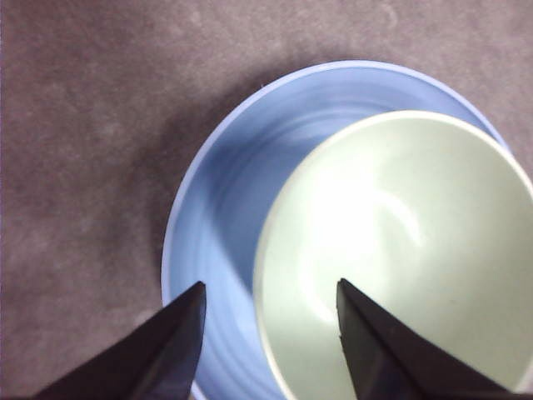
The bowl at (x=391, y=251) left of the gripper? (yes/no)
no
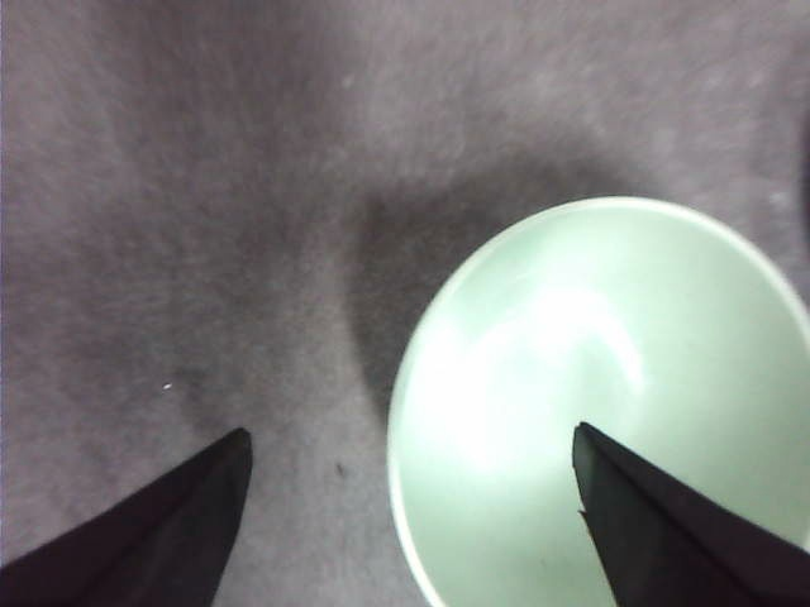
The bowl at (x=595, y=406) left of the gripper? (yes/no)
no
